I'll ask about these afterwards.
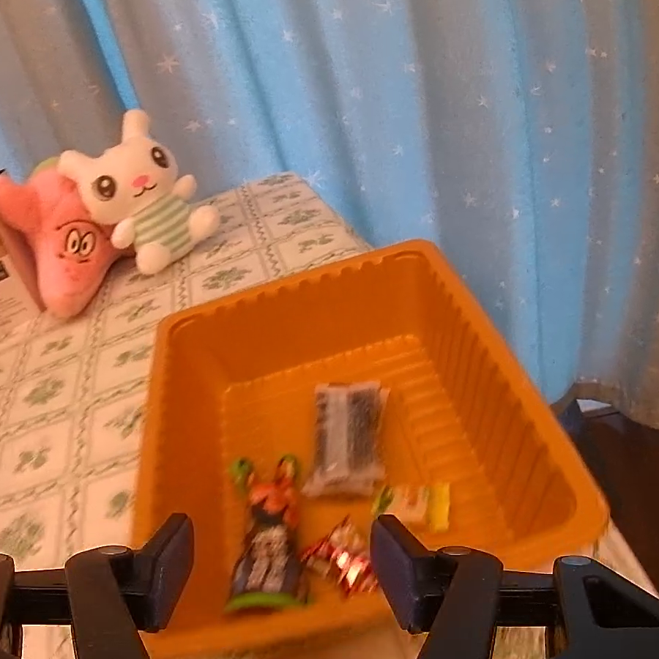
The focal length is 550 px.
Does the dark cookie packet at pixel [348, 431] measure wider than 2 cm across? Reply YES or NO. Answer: YES.
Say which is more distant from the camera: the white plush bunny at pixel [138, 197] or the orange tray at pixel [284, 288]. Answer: Looking at the white plush bunny at pixel [138, 197] and the orange tray at pixel [284, 288], the one further back is the white plush bunny.
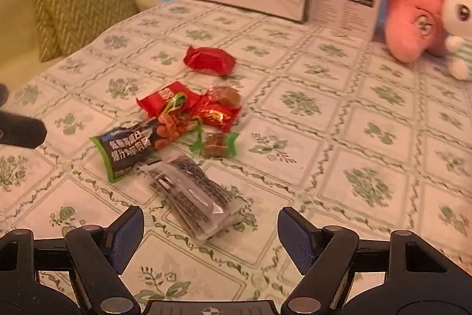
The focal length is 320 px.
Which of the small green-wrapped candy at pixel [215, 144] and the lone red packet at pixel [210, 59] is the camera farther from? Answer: Comparing the lone red packet at pixel [210, 59] and the small green-wrapped candy at pixel [215, 144], the more distant object is the lone red packet.
